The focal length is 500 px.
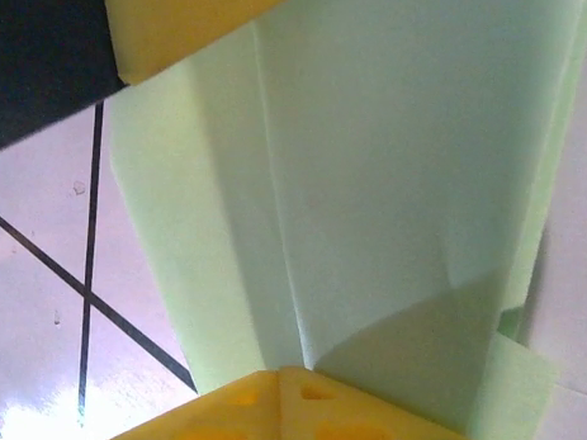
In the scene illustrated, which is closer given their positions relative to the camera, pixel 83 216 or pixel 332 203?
pixel 332 203

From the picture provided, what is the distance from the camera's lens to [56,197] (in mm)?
148

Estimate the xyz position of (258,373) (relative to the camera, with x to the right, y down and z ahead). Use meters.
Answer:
(-0.006, 0.027, 0.087)

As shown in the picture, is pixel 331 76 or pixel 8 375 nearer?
pixel 331 76

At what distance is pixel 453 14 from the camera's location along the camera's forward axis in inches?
2.67

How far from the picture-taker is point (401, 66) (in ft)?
0.240

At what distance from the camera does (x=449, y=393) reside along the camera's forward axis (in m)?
0.073

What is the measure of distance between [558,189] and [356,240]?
1.13 inches

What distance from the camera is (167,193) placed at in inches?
4.40

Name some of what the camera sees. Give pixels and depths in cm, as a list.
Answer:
- paper (407, 183): 7.3 cm

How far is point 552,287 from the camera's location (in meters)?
0.065

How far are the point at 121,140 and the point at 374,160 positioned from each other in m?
0.072

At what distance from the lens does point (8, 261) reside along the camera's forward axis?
0.587 feet

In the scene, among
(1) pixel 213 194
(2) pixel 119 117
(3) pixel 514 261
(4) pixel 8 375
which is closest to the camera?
(3) pixel 514 261

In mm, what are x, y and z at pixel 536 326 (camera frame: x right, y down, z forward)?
(32, 14, 67)

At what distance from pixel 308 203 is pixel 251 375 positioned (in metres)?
0.031

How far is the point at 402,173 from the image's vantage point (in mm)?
73

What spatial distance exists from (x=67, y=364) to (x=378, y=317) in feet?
0.396
